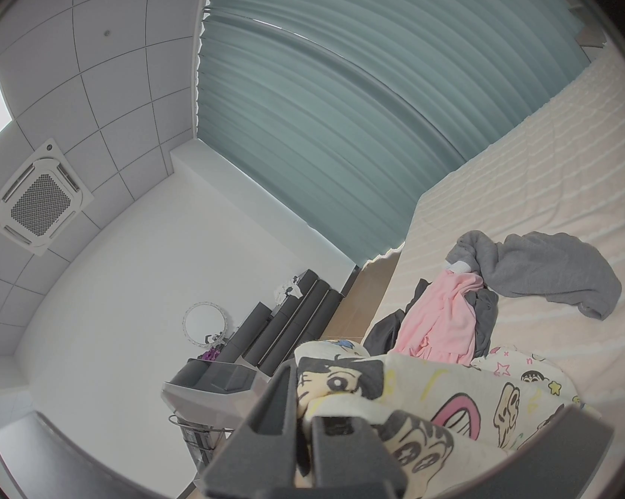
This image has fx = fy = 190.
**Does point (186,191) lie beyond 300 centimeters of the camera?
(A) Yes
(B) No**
(B)

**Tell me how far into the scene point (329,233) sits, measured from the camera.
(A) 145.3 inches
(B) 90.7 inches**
(B)

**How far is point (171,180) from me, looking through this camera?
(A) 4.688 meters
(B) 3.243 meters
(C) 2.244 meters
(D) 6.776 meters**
(C)

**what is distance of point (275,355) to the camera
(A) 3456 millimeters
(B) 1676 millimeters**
(B)

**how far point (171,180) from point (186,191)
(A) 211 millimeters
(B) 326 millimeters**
(B)

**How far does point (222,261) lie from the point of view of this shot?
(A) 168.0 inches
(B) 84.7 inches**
(B)

